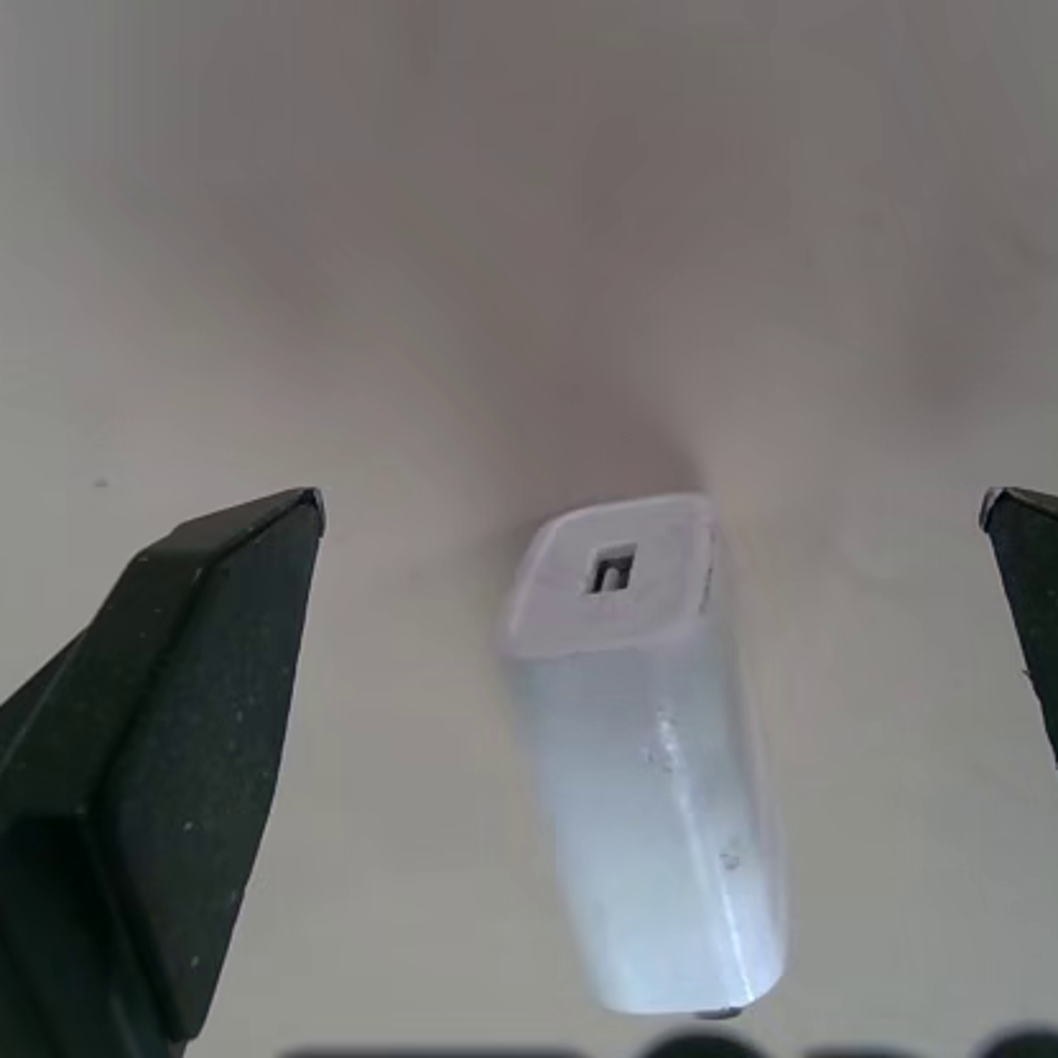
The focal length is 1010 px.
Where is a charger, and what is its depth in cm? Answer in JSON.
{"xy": [646, 755], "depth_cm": 10.1}
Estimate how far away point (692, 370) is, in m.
0.128
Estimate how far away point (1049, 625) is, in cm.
9.2
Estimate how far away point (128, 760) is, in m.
0.061
